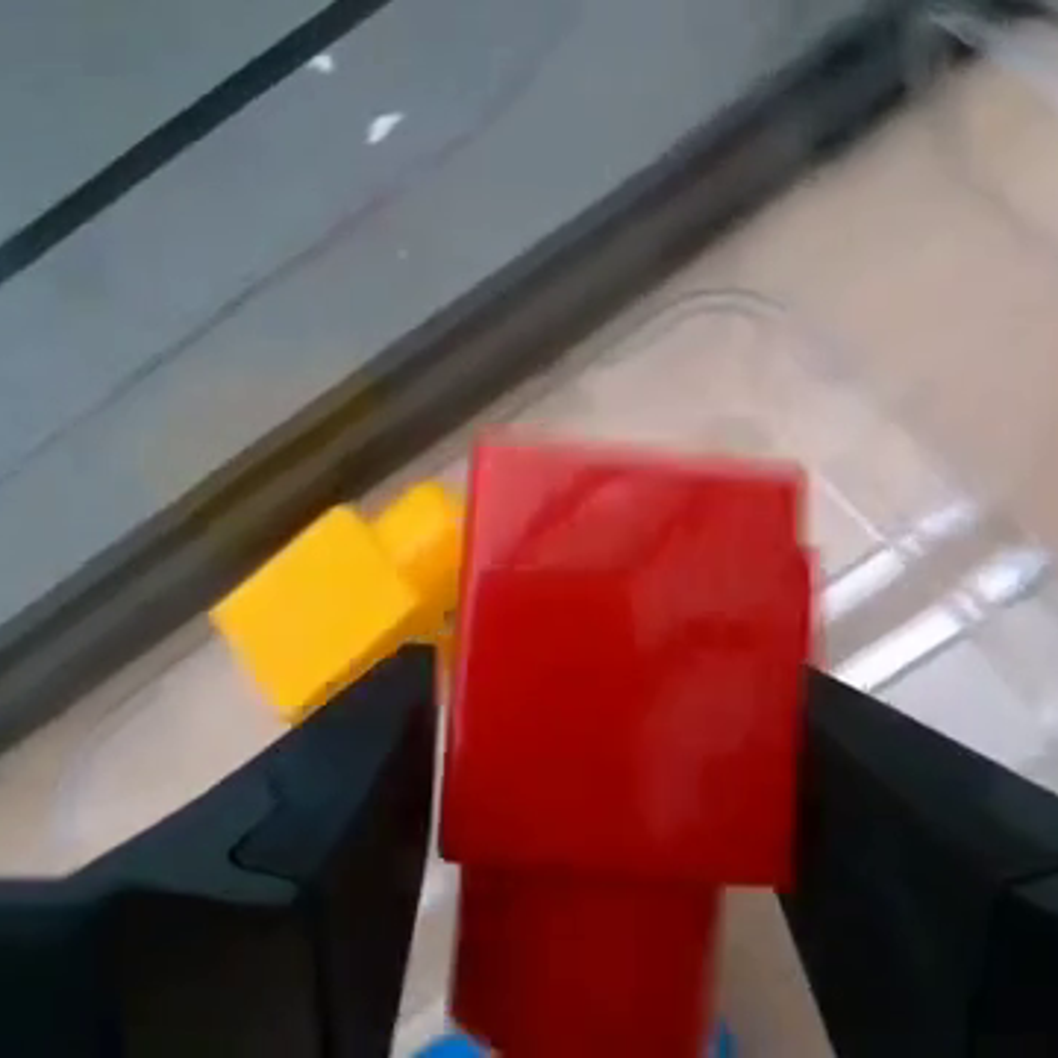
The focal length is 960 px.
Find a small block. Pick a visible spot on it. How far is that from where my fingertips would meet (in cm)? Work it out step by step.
Where the fingertips would meet: pixel (587, 704), depth ≈ 11.0 cm
Small block: pixel (324, 612), depth ≈ 19.9 cm
Forward = object depth - fingertip depth = 19.9 - 11.0 = 8.9 cm
Right of the fingertips ≈ -4.6 cm
Down from the fingertips ≈ -0.3 cm
Total distance = √(forward² + right² + down²) = √(8.9² + (-4.6)² + (-0.3)²) = 10.0 cm
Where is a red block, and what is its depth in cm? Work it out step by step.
Position in the image: (639, 571)
Edges: (613, 874), (648, 452)
Size in pixels = √((648 - 613)² + (874 - 452)²) = 423 px
Real size ≈ 3.7 cm
Depth = focal length × real size / size in pixels = 960 × 3.7 / 423 = 8.4 cm
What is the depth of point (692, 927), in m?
0.085
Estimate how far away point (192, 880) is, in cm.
5.9
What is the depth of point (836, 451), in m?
0.220
